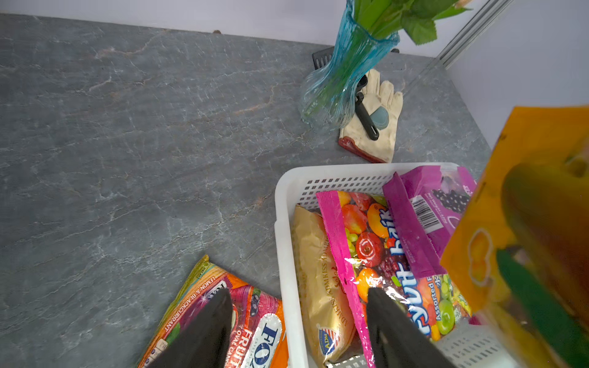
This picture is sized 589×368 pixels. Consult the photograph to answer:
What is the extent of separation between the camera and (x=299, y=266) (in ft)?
0.945

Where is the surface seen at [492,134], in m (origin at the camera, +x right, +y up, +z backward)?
(0.562, 0.127, -0.593)

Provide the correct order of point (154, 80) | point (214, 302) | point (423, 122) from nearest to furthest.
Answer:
point (214, 302) < point (154, 80) < point (423, 122)

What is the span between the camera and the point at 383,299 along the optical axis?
80mm

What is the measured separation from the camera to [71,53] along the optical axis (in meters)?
0.339

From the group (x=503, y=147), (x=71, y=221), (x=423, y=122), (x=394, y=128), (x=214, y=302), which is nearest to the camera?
(x=214, y=302)

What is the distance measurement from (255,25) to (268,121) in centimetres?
22.6

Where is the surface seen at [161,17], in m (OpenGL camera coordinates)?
(-0.261, 0.295, -0.397)

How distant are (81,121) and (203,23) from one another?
0.928ft

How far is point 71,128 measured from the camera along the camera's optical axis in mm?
301

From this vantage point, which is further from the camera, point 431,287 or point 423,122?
point 423,122

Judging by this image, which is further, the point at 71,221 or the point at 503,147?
the point at 71,221

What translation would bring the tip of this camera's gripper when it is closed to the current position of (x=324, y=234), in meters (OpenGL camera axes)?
(0.037, -0.018, -0.191)

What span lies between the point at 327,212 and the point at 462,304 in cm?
25.3

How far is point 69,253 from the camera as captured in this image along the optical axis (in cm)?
25.4

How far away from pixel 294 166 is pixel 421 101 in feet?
1.446

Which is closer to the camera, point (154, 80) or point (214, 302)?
point (214, 302)

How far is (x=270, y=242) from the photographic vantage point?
12.83 inches

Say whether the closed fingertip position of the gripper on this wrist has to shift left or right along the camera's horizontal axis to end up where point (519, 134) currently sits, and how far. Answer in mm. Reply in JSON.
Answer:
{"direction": "right", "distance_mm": 140}

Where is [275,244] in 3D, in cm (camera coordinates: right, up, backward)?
(-3.4, -9.4, -32.7)

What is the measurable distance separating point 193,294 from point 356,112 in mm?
427

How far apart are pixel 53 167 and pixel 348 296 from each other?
1.370 ft

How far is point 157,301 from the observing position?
26.2cm

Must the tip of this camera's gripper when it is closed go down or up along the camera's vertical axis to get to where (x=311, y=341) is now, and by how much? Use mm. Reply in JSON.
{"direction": "down", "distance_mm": 132}

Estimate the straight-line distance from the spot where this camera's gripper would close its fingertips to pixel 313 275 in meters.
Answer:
0.188

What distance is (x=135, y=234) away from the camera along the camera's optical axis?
0.280m

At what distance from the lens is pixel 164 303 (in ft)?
0.864
